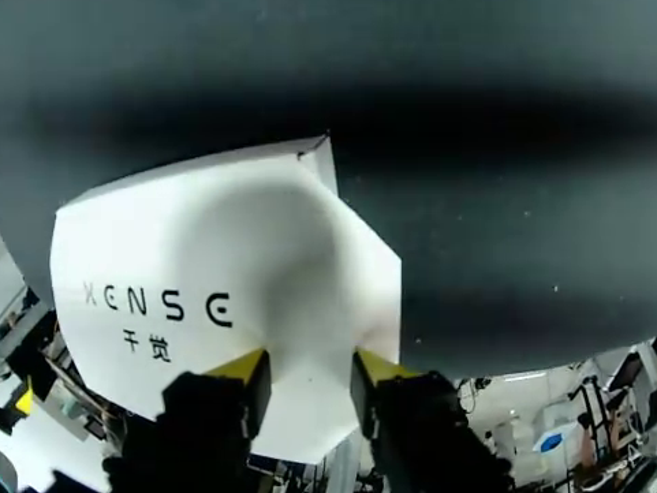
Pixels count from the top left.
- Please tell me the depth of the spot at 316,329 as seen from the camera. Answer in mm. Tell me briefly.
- The camera sees the spot at 316,329 at a depth of 121mm.
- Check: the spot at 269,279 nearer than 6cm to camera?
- No
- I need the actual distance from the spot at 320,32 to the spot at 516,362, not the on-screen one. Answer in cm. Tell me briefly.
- The distance of the spot at 320,32 from the spot at 516,362 is about 25.8cm.
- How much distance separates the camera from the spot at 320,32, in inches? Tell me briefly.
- Measured from the camera, the spot at 320,32 is 4.0in away.
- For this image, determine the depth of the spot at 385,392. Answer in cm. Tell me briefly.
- In camera coordinates, the spot at 385,392 has a depth of 8.1cm.
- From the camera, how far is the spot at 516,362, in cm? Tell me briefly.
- Seen from the camera, the spot at 516,362 lies at a depth of 18.2cm.
